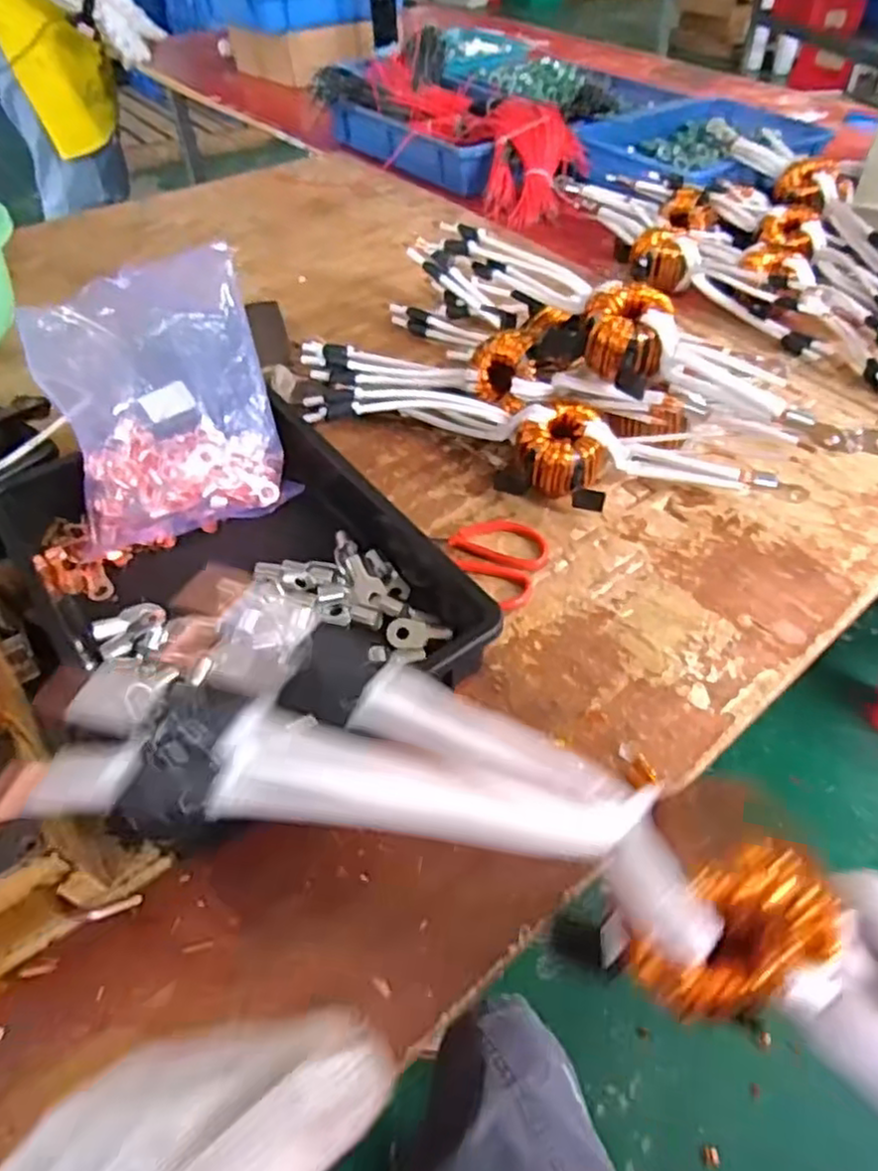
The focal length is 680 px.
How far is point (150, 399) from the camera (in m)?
0.549
